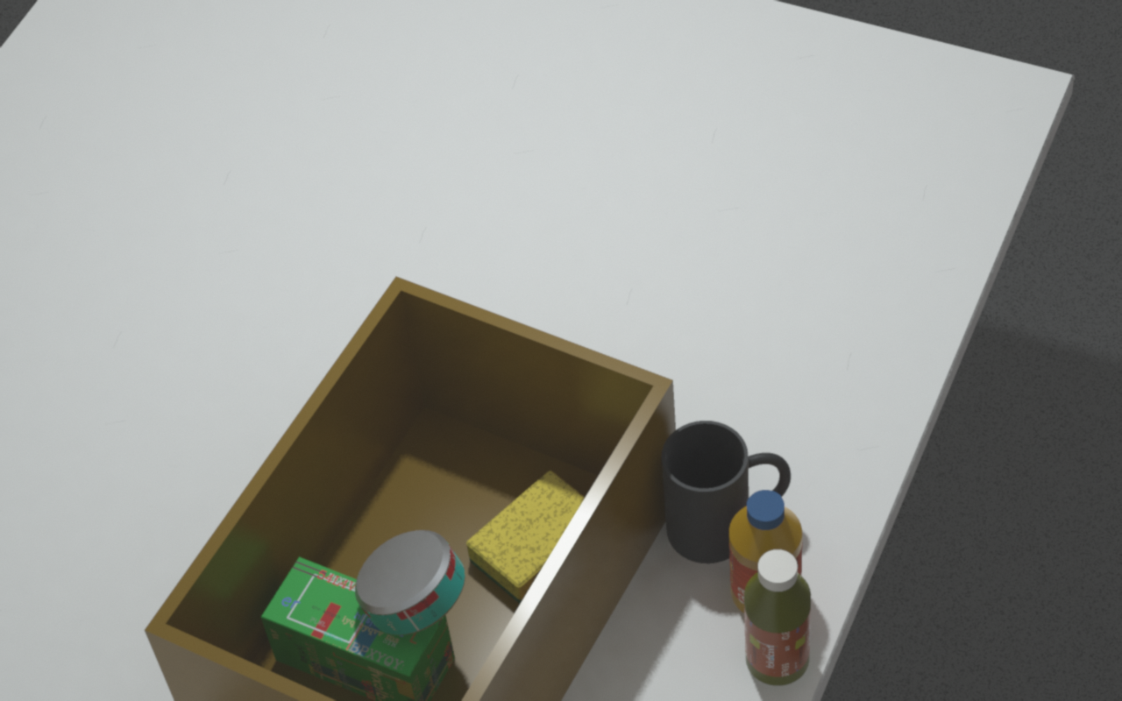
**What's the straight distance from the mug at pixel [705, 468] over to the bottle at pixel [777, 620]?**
0.20 m or so.

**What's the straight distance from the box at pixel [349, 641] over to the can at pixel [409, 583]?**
0.08 m or so.

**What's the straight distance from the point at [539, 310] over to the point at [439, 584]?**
0.40 m or so.

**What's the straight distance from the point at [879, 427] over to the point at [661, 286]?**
0.25 m or so.

